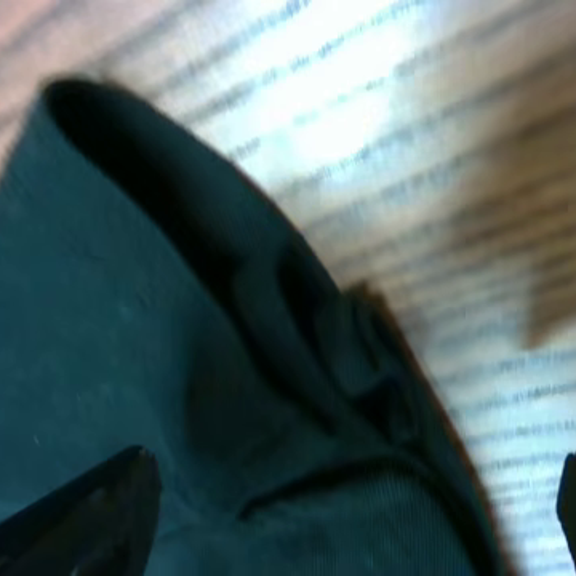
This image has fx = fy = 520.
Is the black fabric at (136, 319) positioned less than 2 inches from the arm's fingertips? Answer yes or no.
No
